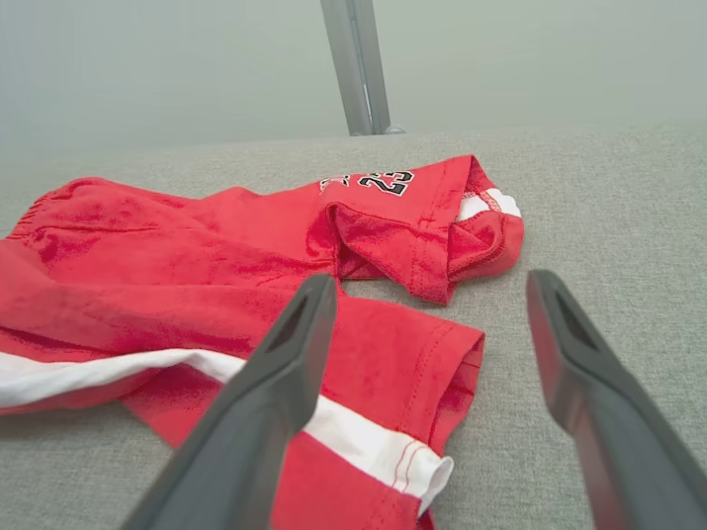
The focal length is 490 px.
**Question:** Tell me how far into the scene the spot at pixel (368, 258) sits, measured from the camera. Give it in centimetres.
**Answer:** 26.2

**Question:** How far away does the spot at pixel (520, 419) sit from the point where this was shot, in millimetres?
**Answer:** 197

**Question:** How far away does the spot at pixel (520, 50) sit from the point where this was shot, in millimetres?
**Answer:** 686

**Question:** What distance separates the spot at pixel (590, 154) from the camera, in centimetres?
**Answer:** 35.7

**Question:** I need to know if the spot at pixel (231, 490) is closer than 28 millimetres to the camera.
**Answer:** No.

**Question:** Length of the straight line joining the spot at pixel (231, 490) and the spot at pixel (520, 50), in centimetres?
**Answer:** 75.5

